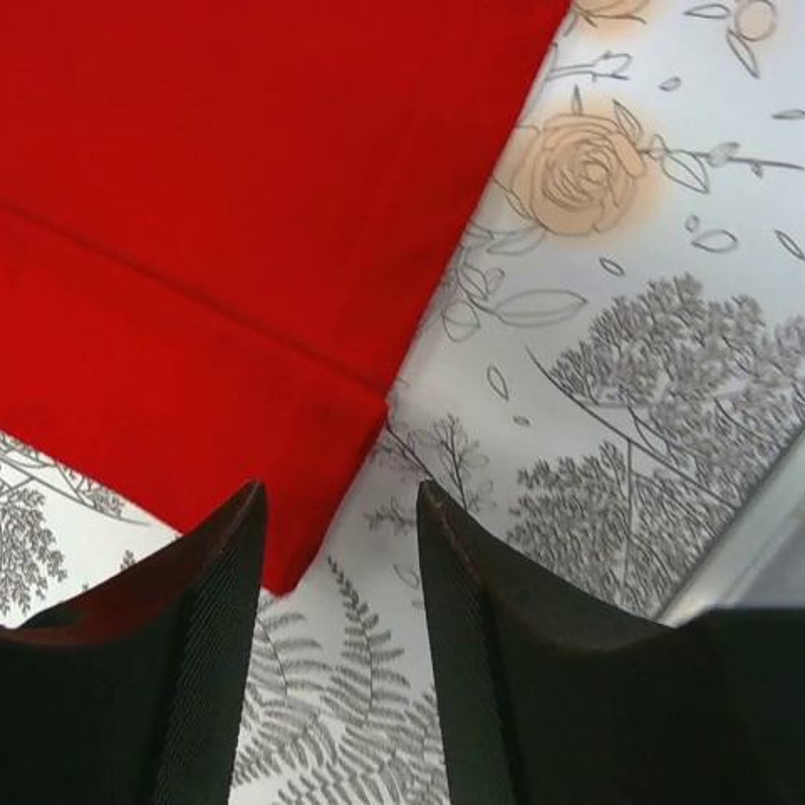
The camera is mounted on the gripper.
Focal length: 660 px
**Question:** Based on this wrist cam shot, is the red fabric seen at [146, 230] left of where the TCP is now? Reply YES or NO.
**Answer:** YES

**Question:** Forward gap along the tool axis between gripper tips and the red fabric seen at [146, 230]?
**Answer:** 64mm

